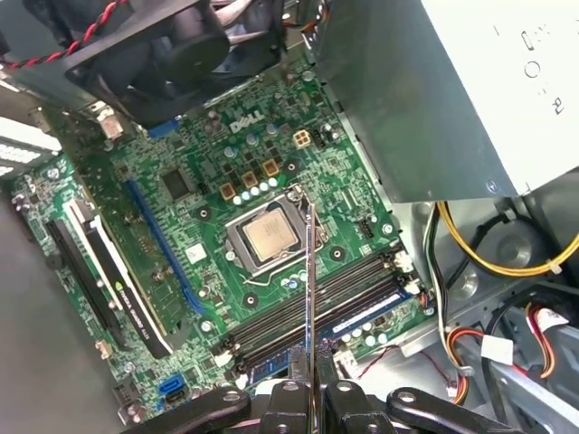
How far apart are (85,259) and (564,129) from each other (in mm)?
291

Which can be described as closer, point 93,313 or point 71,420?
point 71,420

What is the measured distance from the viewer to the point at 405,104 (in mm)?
185

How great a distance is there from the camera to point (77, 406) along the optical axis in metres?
0.229

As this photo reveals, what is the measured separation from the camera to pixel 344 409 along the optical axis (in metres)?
0.101

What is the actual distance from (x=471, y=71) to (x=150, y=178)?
0.725ft

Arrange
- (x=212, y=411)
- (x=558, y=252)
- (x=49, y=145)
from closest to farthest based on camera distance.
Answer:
1. (x=212, y=411)
2. (x=49, y=145)
3. (x=558, y=252)

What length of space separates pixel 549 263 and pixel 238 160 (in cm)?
21.8

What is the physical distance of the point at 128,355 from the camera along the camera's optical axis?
0.270 metres

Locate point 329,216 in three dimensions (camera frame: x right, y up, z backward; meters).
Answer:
(0.032, 0.004, -0.276)

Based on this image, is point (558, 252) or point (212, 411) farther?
point (558, 252)

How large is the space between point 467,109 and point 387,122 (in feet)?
0.263

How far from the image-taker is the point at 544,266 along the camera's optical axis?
0.219 metres

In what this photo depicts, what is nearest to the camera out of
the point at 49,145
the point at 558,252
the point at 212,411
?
the point at 212,411

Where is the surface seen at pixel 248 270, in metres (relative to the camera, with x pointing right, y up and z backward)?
(-0.030, -0.037, -0.269)

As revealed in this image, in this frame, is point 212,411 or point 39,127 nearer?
point 212,411

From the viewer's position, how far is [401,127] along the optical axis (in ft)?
0.668

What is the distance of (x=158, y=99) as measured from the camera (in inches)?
7.82

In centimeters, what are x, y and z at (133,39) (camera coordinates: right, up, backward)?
(-5.7, 6.7, -13.0)

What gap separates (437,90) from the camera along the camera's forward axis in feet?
0.499

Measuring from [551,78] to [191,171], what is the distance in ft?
0.725

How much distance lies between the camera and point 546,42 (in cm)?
13.5

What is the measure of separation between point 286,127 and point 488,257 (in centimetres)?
19.6
